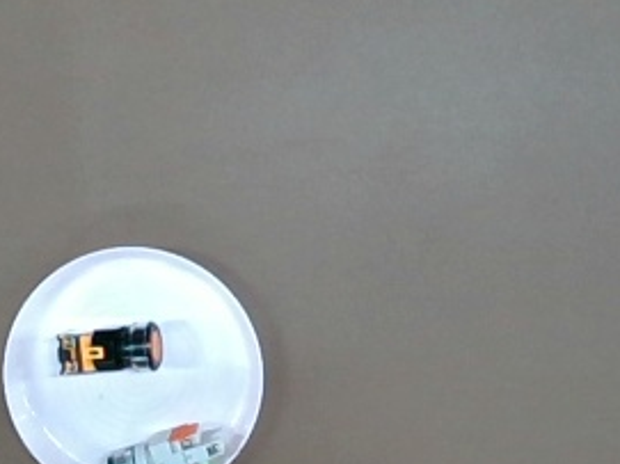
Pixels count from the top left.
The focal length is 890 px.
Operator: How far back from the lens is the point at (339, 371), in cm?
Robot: 63.4
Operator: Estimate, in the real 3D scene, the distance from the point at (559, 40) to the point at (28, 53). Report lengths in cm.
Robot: 37.0
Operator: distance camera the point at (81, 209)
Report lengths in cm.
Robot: 62.7
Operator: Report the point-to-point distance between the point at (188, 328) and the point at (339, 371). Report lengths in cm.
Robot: 11.3
